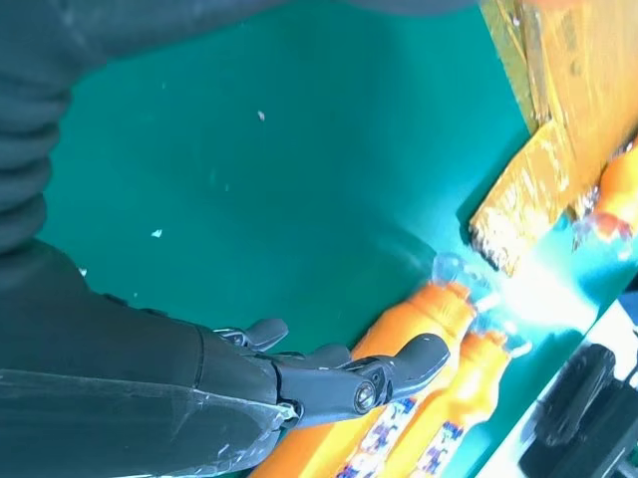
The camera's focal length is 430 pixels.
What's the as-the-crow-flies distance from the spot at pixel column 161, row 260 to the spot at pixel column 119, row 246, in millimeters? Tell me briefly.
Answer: Best guess: 25 millimeters.
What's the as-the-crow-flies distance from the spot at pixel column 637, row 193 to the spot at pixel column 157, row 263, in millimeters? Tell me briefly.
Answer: Best guess: 473 millimeters.
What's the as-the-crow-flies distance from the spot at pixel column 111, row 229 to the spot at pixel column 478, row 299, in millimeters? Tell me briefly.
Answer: Best guess: 272 millimeters.
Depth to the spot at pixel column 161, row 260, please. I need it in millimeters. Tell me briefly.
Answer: 248 millimeters from the camera.
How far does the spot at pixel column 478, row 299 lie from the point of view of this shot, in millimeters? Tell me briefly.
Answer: Approximately 347 millimeters.
